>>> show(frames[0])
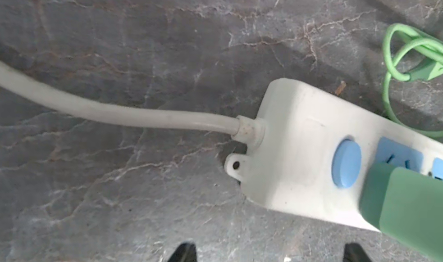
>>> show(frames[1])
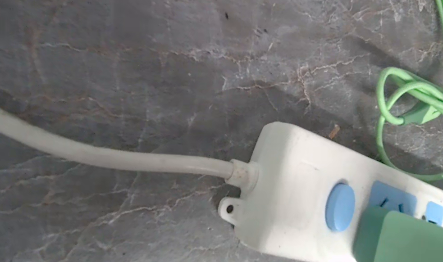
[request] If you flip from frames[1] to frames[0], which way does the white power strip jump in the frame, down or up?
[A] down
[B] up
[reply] [B]
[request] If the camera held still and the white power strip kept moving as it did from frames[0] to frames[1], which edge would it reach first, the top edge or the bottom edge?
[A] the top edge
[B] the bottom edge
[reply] [B]
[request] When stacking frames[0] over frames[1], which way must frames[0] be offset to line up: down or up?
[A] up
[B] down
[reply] [B]
